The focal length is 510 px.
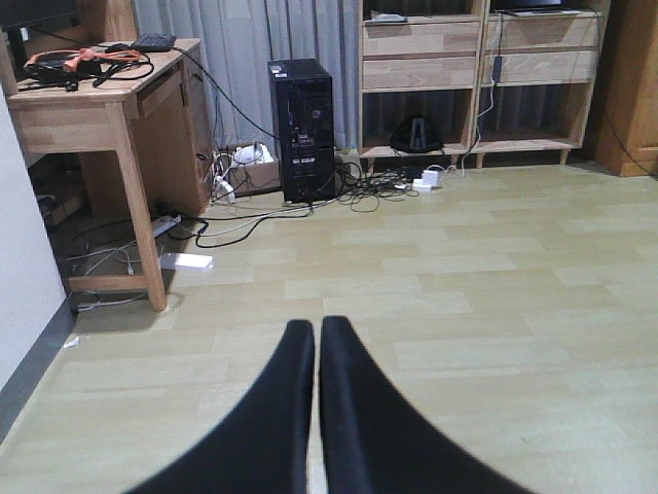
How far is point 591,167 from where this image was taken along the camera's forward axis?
2.73 m

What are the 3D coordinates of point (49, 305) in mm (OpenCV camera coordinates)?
(-785, 235, 1508)

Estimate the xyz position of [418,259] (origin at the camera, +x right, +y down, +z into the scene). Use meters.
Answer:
(0.391, 0.134, 1.949)

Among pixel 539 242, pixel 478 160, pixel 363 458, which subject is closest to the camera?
pixel 363 458

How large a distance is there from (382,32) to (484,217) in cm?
99.4

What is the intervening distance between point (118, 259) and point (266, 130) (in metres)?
1.31

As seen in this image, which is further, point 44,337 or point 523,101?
point 523,101

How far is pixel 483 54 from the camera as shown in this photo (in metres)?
2.47

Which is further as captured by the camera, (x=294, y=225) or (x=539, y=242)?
(x=294, y=225)

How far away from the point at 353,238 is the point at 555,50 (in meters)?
1.39

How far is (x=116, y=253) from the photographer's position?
6.799ft

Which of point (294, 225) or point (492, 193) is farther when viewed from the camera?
point (492, 193)

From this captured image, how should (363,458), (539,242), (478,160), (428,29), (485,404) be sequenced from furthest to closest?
(478,160), (428,29), (539,242), (485,404), (363,458)

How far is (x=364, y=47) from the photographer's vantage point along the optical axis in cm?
245.1

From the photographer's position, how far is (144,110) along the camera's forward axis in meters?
1.60

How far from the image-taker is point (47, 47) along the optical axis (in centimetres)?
188.1

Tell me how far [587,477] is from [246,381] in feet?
2.76

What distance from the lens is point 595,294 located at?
1.70 meters

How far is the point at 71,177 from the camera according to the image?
8.252 ft

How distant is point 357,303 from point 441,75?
1.36m

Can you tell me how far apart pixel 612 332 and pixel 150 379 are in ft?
4.44

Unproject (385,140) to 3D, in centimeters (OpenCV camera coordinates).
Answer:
(38.9, -48.3, 290.5)

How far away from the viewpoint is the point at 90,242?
216.2cm
